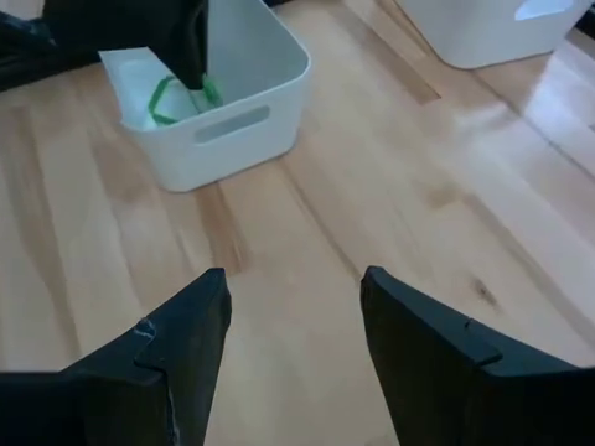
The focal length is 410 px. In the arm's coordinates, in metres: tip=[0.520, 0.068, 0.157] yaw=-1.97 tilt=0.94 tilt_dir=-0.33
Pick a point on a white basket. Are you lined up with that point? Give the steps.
White basket: at (200, 149)
Where the gripper would land if lowered straight down: (303, 397)
Error right in the image ~ -0.066 m
Error up in the image ~ 0.159 m
Image right, in the arm's axes = (cos(yaw), sin(yaw)) = (cos(-1.97), sin(-1.97)) = (-0.389, -0.921)
Image up, in the arm's axes = (-sin(yaw), cos(yaw)) = (0.921, -0.389)
Move = error right * image right + error up * image up = -0.066 * (-0.389, -0.921) + 0.159 * (0.921, -0.389) = (0.172, -0.001) m
New position = tip + move = (0.520, 0.068) + (0.172, -0.001) = (0.692, 0.067) m
Distance to move = sqrt(0.172**2 + (-0.001)**2) = 0.172 m
Lined up (within 0.02 m)? 0.172 >= 0.02, so no
